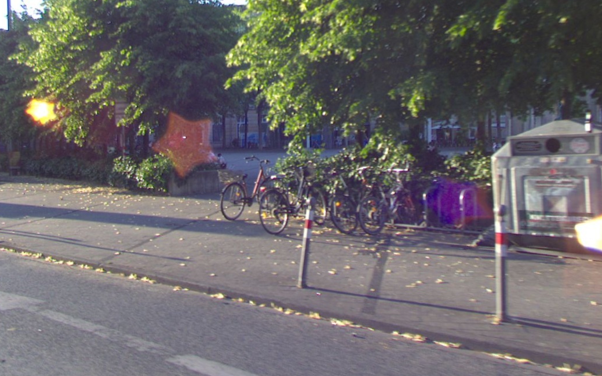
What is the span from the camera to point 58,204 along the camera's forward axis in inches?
570

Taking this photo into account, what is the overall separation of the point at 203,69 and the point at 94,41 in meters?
3.98

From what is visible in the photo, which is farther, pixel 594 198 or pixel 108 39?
pixel 108 39

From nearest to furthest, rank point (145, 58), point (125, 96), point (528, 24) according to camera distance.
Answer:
point (528, 24) → point (145, 58) → point (125, 96)

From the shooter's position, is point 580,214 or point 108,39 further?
point 108,39

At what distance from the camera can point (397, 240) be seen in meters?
8.59

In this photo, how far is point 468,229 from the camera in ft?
29.6

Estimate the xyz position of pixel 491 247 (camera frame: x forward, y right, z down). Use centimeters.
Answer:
(792, 246, 75)

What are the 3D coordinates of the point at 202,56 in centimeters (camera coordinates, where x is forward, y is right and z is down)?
(1625, -285, -367)

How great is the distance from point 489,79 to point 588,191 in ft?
8.74

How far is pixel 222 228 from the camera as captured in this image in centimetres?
1003

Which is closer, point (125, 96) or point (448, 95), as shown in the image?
point (448, 95)

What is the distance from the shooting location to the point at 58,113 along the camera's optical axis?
20.3m

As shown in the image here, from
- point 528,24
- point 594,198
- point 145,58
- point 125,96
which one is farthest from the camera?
point 125,96

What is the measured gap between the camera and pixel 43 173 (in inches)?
1012

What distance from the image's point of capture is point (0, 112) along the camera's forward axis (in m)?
24.8

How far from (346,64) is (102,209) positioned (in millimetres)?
6953

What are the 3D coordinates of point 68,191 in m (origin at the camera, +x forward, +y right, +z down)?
(17.96, -7.49, 0.14)

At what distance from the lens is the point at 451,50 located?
947 centimetres

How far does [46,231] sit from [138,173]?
6.12m

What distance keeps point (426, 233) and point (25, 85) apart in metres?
20.2

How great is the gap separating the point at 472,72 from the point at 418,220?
2.56 metres

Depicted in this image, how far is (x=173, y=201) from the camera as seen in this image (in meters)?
14.5
